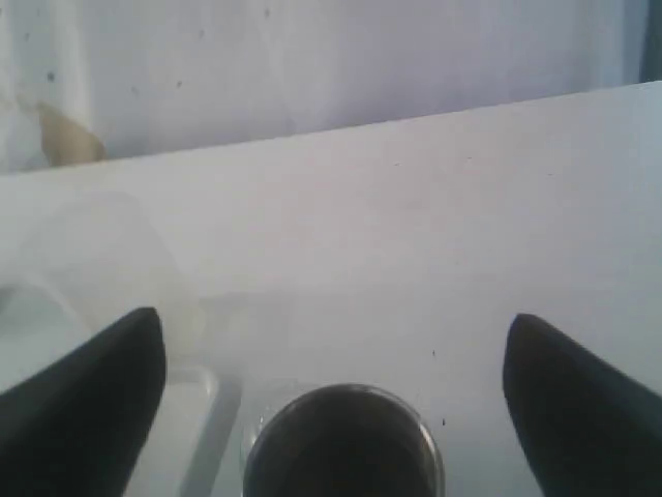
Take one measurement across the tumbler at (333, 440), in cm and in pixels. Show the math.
True span: about 8.4 cm
Edges: (254, 440), (433, 440)
Span in the image = 433 - 254 = 179 px
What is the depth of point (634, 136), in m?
0.575
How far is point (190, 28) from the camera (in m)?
0.721
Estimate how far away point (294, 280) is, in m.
0.514
